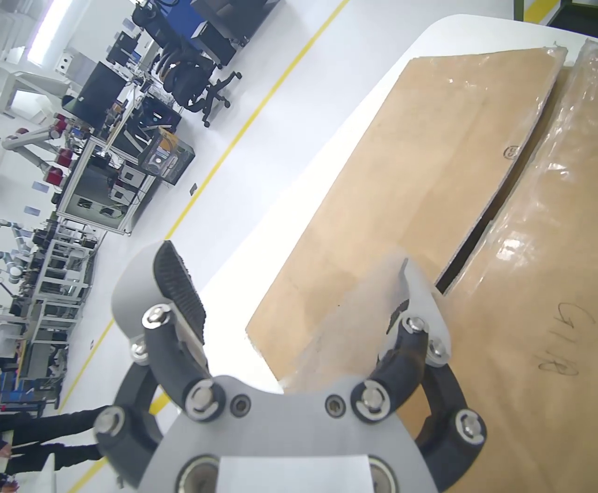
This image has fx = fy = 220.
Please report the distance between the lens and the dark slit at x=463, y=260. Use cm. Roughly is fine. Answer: 14 cm
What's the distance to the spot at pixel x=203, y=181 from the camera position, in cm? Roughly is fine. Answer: 220 cm
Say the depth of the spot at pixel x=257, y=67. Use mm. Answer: 2256 mm
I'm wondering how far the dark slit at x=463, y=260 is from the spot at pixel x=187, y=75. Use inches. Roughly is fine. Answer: 117 in
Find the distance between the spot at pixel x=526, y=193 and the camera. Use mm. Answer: 125 mm
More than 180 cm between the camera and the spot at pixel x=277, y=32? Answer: yes
